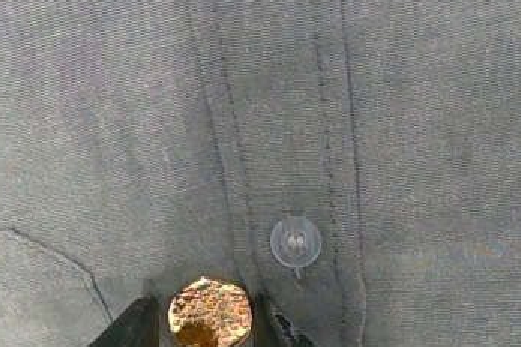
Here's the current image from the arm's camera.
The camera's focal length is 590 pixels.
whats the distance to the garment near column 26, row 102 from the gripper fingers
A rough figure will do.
65 millimeters.
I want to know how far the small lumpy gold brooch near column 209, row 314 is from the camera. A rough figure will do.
140 millimeters.
